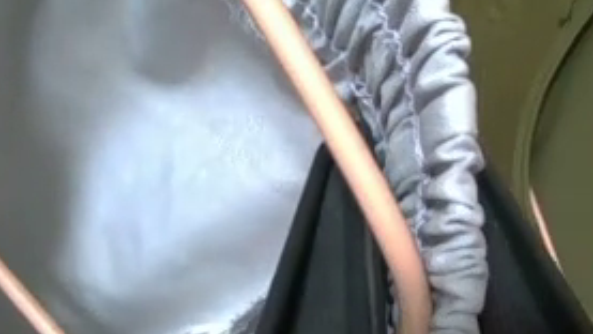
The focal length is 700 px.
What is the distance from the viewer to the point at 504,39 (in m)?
0.48

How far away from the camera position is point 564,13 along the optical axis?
0.43 m

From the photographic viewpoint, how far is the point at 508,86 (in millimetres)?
462

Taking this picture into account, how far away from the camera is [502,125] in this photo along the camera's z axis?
455 millimetres

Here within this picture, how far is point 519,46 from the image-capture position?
46.5 centimetres

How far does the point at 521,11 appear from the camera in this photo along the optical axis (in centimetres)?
47.7

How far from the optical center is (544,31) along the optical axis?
0.45 m

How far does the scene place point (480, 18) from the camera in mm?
526
